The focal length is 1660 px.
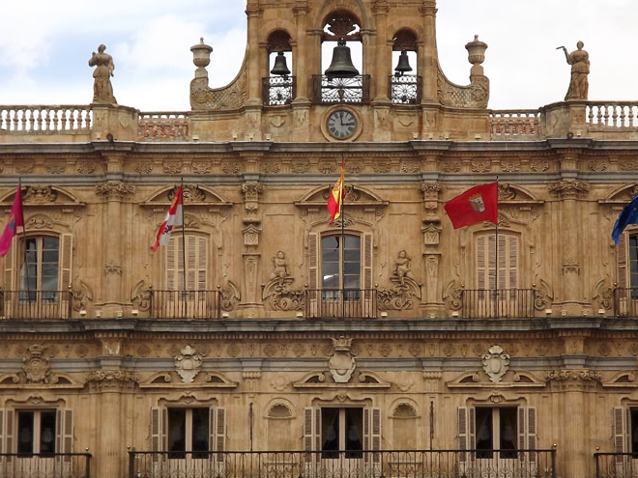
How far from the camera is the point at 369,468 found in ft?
167

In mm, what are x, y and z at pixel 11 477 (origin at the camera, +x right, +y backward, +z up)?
(-9475, -50857, -7346)

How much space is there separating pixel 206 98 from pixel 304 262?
6276mm

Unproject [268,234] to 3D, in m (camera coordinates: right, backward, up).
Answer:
(-1.61, -52.50, 0.15)

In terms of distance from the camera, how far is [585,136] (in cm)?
5249

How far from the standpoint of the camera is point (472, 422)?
169 ft

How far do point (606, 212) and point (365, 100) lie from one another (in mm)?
8449

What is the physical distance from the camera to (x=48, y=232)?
52705mm

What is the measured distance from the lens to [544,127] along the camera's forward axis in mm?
52940

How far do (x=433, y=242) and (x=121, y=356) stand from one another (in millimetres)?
10402

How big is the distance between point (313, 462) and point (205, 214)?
8.59 m

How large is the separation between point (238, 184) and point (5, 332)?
8669 millimetres

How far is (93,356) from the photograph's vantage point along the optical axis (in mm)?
51937

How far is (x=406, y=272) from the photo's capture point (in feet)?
171

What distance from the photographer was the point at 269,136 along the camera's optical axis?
52895mm

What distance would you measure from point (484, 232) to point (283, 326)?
7081 millimetres

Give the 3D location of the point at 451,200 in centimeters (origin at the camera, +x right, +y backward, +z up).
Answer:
(408, -5087, 119)

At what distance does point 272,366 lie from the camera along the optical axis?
51.8 m
